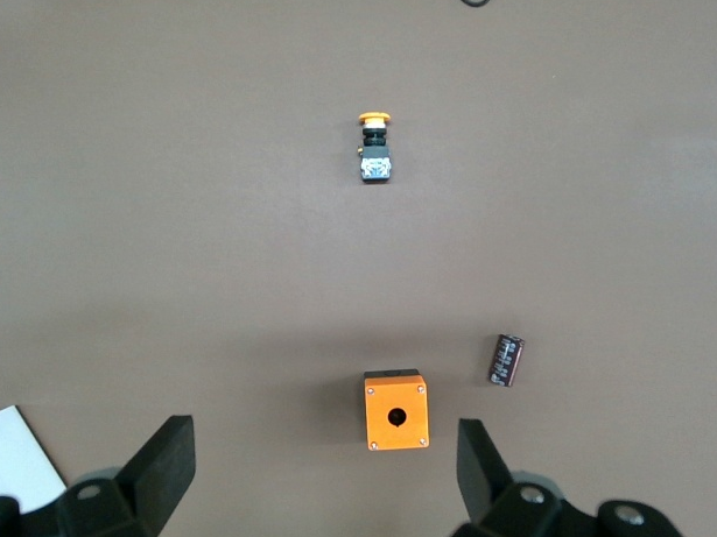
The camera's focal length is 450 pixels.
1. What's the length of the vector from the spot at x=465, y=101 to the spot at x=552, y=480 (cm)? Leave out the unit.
51.1
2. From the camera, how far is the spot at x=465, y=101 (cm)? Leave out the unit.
57.2
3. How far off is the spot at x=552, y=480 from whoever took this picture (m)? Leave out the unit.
0.598
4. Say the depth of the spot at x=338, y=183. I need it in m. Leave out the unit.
0.576
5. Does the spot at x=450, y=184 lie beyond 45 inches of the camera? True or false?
False.
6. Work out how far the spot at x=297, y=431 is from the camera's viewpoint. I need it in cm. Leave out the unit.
59.2
